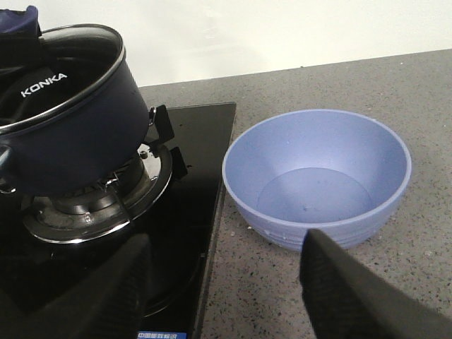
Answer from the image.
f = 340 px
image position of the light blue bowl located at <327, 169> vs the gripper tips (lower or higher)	Higher
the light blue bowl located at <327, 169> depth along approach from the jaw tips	0.243 metres
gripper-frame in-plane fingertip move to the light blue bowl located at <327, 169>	Right: 0.108 metres / down: 0.066 metres
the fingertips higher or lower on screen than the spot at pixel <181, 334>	Higher
